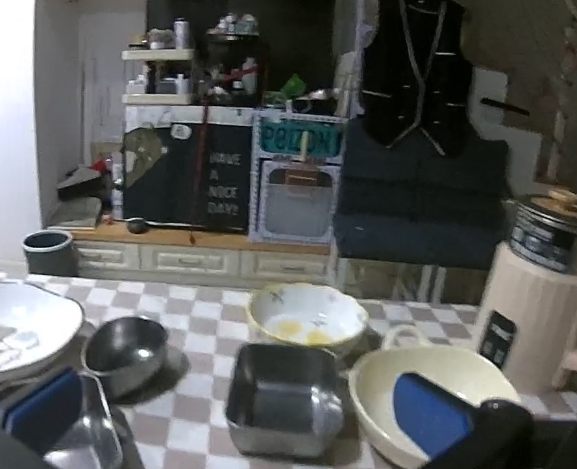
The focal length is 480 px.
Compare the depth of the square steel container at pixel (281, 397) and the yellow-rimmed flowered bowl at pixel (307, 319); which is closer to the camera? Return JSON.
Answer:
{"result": "square steel container"}
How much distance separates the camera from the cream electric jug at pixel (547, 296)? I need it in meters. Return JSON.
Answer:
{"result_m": 0.50}
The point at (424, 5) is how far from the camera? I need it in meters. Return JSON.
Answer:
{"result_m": 1.89}
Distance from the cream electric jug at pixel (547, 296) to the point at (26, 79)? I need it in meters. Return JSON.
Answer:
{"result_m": 2.28}
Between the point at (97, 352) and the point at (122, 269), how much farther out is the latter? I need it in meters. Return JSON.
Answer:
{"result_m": 1.85}
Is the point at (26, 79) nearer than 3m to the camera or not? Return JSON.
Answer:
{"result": true}
